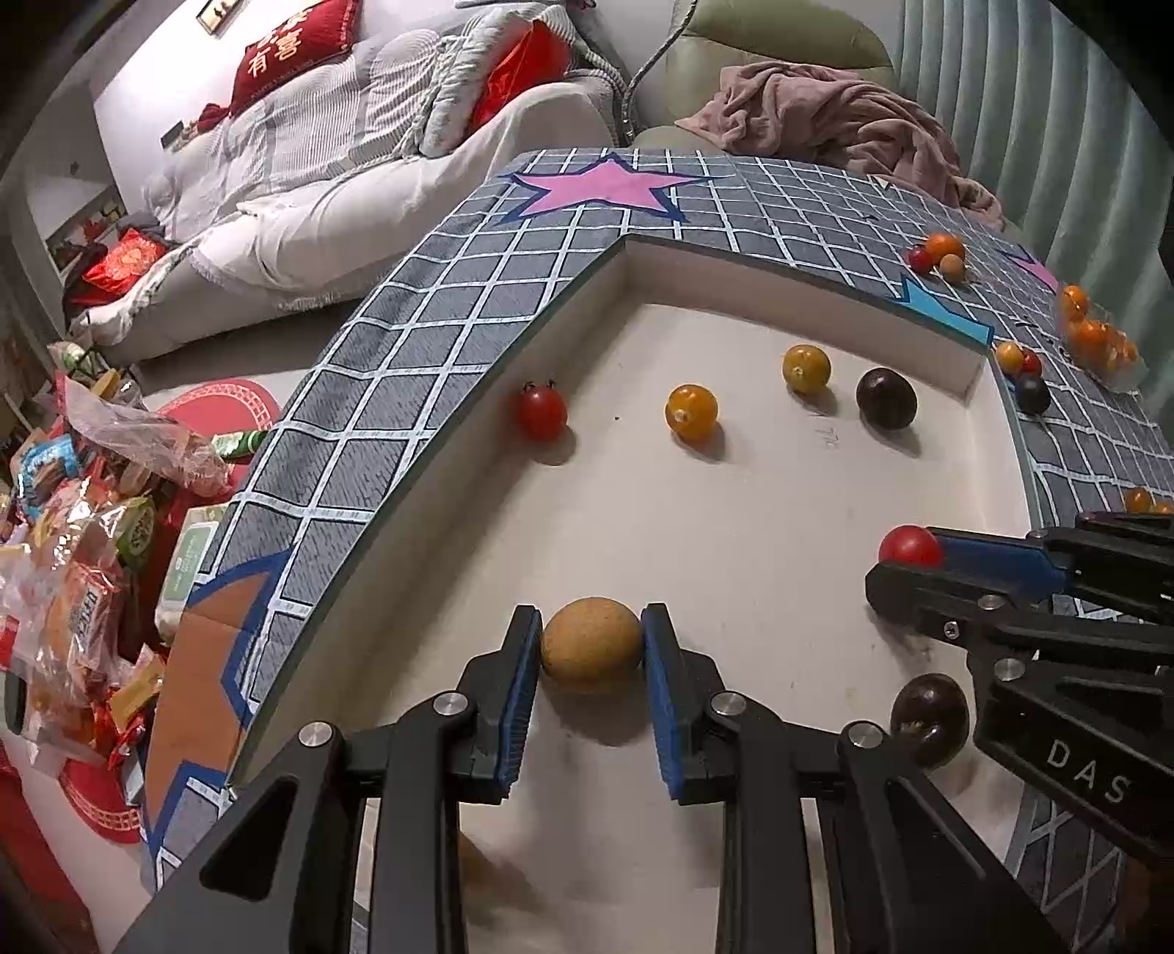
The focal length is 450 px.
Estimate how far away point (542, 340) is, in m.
0.175
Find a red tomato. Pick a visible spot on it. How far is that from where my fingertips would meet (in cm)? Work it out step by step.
Where the fingertips would meet: pixel (591, 619), depth: about 13.1 cm
Red tomato: pixel (540, 405), depth: about 16.4 cm
Ahead = object depth - fingertip depth = 16.4 - 13.1 = 3.3 cm
Right of the fingertips: about -1.9 cm
Down from the fingertips: about -7.0 cm
Total distance = sqrt(ahead^2 + right^2 + down^2) = sqrt(3.3^2 + (-1.9)^2 + (-7.0)^2) = 8.0 cm
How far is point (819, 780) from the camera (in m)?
0.062
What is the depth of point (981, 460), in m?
0.153
